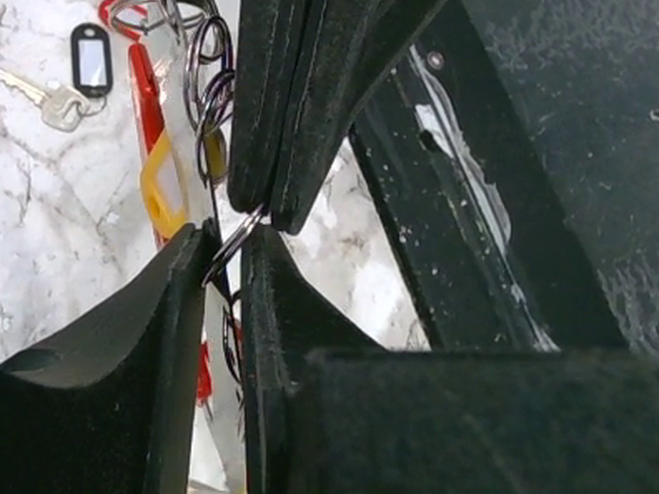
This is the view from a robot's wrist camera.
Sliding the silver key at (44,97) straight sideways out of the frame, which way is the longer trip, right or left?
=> right
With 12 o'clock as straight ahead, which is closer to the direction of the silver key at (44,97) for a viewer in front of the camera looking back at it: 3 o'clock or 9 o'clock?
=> 3 o'clock
